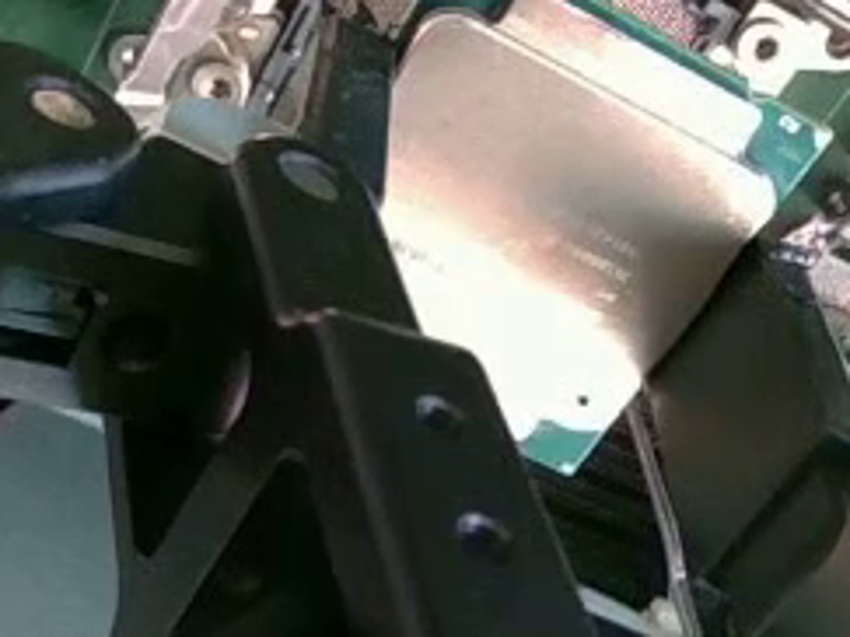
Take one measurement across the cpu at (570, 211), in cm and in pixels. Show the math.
True size ≈ 4.2 cm
Edges: (397, 75), (694, 309)
Size in pixels = √((694 - 397)² + (309 - 75)²) = 378 px
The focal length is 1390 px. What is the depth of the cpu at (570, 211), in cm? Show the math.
Depth = focal length · true size / size in pixels = 1390 · 4.2 / 378 = 15.4 cm
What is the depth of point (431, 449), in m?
0.083
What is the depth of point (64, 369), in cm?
10.4
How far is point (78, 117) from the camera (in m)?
0.104
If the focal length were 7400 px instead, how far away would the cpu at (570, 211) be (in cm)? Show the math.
Depth = focal length · true size / size in pixels = 7400 · 4.2 / 378 = 82.2 cm
